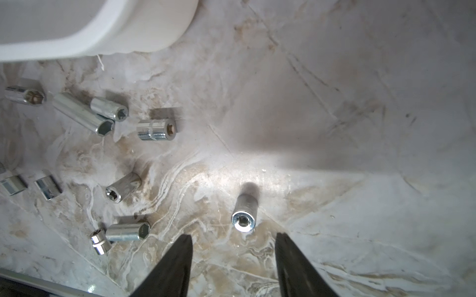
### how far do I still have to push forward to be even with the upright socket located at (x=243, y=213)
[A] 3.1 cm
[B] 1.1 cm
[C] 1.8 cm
[A] 3.1 cm

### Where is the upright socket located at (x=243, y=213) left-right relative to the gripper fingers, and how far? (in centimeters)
right by 0.6 cm

